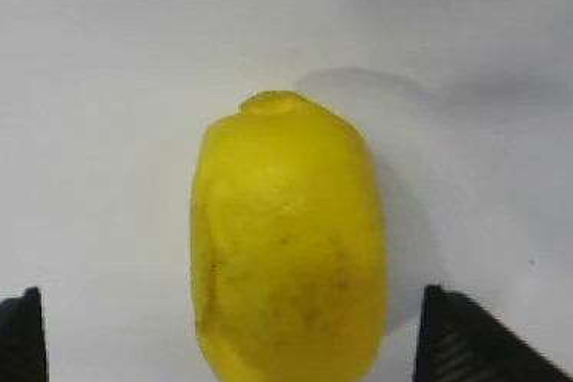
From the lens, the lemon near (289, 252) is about 0.142 m away.
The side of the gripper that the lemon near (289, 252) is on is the right.
